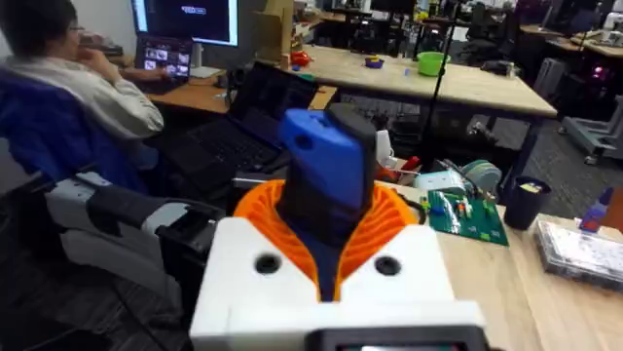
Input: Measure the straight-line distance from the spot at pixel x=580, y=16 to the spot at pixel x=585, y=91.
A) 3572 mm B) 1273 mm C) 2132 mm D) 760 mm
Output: B) 1273 mm
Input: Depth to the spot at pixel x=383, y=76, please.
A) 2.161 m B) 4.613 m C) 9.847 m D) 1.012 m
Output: A) 2.161 m
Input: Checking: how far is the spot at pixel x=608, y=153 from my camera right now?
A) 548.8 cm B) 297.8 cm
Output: B) 297.8 cm
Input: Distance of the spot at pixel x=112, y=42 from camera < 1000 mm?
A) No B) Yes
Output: A) No
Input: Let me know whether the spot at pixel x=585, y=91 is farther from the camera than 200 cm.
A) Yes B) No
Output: A) Yes
